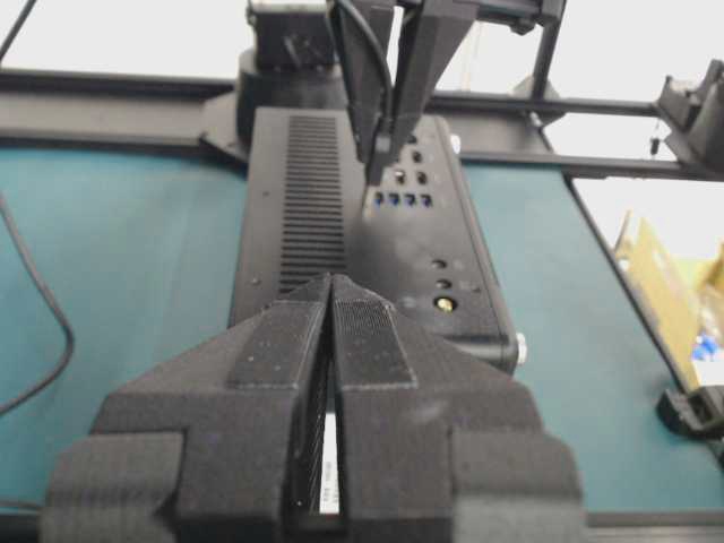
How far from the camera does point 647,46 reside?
149.5 cm

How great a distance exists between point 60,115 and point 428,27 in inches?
25.45

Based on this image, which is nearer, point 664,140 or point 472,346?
point 472,346

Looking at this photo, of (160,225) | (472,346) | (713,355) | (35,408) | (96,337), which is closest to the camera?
(472,346)

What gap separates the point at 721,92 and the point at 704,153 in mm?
68

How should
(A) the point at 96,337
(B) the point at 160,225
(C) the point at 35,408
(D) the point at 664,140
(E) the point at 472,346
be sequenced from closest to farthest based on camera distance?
(E) the point at 472,346 < (C) the point at 35,408 < (A) the point at 96,337 < (B) the point at 160,225 < (D) the point at 664,140

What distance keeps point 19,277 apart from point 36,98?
1.186ft

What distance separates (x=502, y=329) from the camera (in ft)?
0.987

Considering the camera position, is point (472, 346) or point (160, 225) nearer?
point (472, 346)

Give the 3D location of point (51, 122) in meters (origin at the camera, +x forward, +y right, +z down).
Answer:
(0.812, -0.336, -0.163)

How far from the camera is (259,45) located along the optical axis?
0.723 meters

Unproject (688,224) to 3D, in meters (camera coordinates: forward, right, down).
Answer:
(1.569, 0.744, -0.093)

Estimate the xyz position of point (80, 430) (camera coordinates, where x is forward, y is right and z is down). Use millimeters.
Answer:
(466, -173, 106)

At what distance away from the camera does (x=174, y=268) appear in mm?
610

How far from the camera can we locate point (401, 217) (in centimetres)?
36.1

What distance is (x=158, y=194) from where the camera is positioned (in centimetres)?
70.6

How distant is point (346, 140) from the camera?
16.59 inches

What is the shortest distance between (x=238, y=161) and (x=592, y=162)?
1.283ft

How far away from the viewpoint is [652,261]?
150.9cm

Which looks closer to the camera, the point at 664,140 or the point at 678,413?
the point at 678,413

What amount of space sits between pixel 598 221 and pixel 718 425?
301 mm

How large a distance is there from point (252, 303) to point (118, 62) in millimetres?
1316

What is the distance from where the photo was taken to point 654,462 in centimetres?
48.5
